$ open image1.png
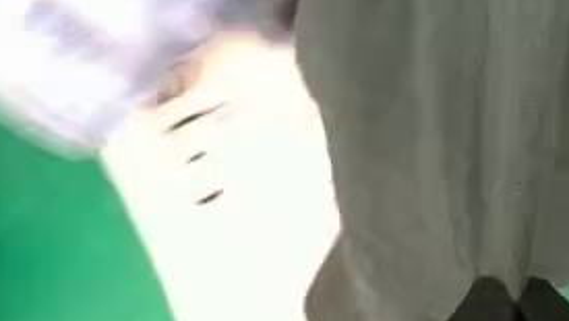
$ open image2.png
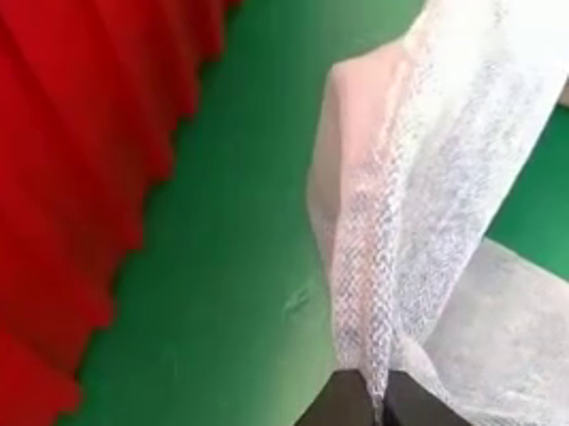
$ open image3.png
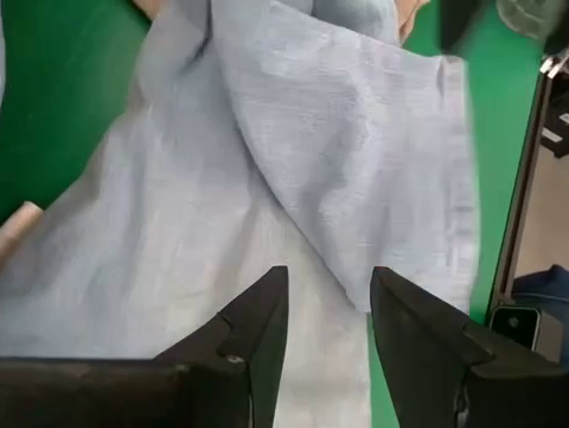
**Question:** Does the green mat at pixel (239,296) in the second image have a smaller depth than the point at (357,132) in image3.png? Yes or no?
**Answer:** Yes

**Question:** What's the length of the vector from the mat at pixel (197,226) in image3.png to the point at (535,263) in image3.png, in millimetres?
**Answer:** 1474

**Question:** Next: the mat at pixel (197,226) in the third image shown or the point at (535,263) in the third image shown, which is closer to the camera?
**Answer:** mat at pixel (197,226) in the third image shown

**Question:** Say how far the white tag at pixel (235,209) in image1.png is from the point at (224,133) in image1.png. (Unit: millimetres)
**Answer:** 30

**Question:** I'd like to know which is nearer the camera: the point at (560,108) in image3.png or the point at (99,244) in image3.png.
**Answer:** point at (99,244) in image3.png

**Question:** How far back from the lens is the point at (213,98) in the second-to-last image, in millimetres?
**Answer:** 300

